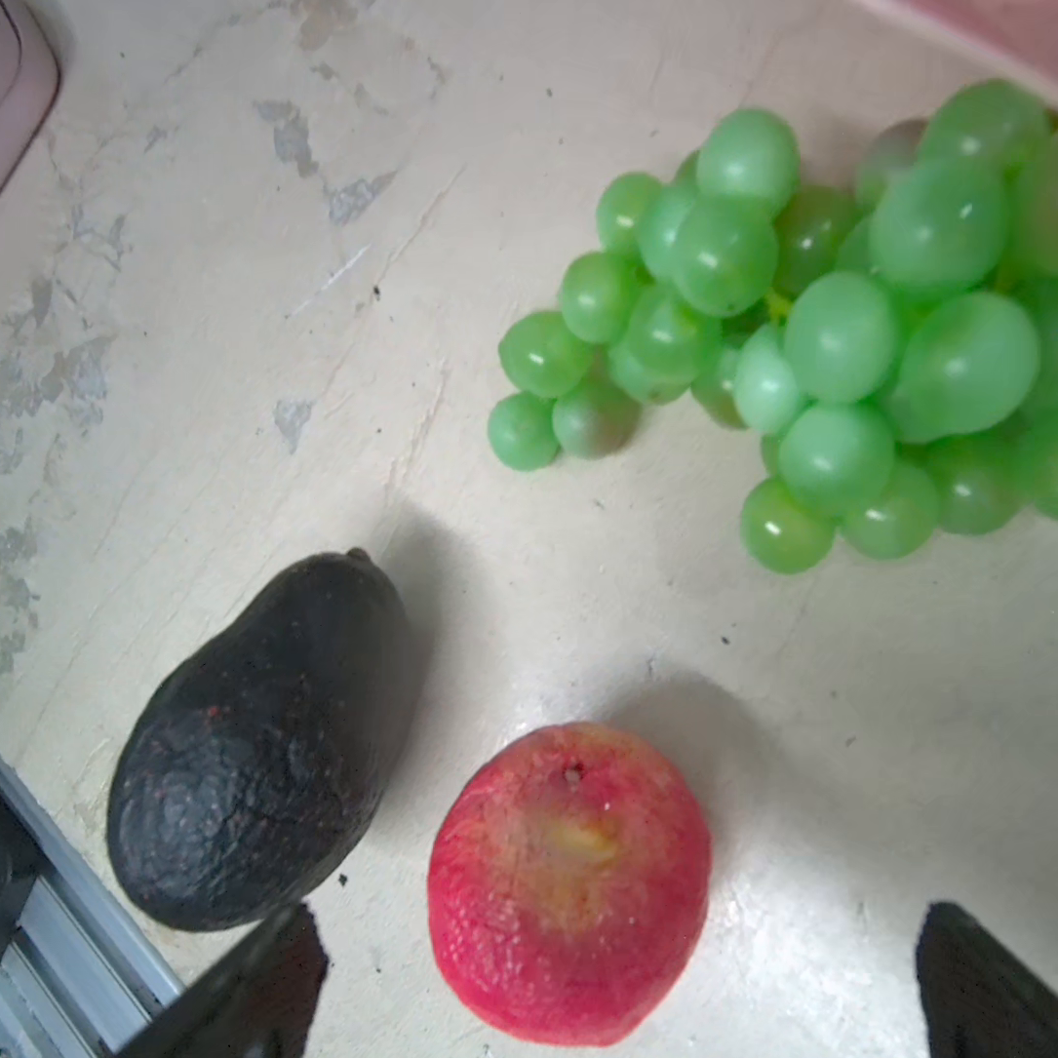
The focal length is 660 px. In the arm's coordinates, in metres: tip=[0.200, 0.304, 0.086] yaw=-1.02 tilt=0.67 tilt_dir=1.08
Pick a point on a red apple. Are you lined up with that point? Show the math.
Red apple: pixel (573, 844)
Going straight down, the gripper lands at: (680, 870)
Error right in the image ≈ -0.019 m
Error up in the image ≈ 0.006 m
Image right, in the arm's axes = (cos(yaw), sin(yaw)) = (cos(-1.02), sin(-1.02)) = (0.523, -0.852)
Image up, in the arm's axes = (-sin(yaw), cos(yaw)) = (0.852, 0.523)
Move = error right × image right + error up × image up = -0.019 × (0.523, -0.852) + 0.006 × (0.852, 0.523) = (-0.005, 0.019) m
New position = tip + move = (0.200, 0.304) + (-0.005, 0.019) = (0.195, 0.323) m
Distance to move = √((-0.005)² + 0.019²) = 0.01965 m
Lined up (within 0.02 m)? 0.01965 < 0.02, so yes
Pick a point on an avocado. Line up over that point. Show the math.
Avocado: pixel (261, 751)
Going straight down, the gripper lands at: (680, 870)
Error right in the image ≈ -0.093 m
Error up in the image ≈ 0.018 m
Image right, in the arm's axes = (cos(yaw), sin(yaw)) = (cos(-1.02), sin(-1.02)) = (0.523, -0.852)
Image up, in the arm's axes = (-sin(yaw), cos(yaw)) = (0.852, 0.523)
Move = error right × image right + error up × image up = -0.093 × (0.523, -0.852) + 0.018 × (0.852, 0.523) = (-0.033, 0.089) m
New position = tip + move = (0.200, 0.304) + (-0.033, 0.089) = (0.167, 0.393) m
Distance to move = √((-0.033)² + 0.089²) = 0.095 m
Lined up already (within 0.02 m)? 0.095 ≥ 0.02, so no
